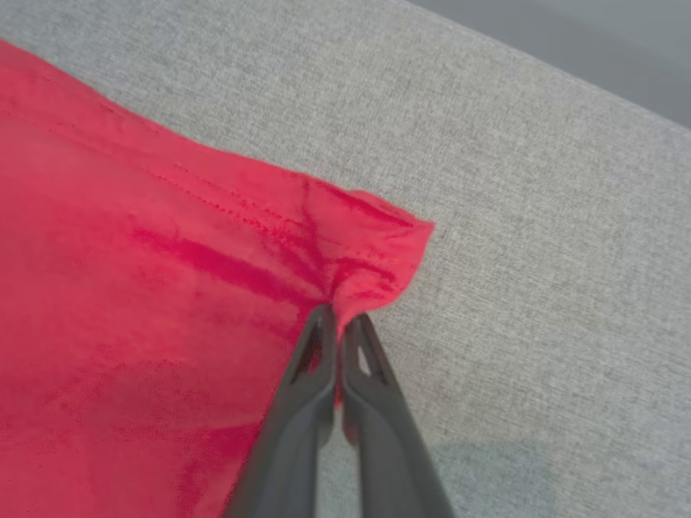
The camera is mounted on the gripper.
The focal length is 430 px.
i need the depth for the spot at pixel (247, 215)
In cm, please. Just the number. 13.8
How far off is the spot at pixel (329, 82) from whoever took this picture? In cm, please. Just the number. 16.4
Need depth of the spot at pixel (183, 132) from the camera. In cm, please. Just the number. 15.0
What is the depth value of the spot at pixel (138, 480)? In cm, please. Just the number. 12.1
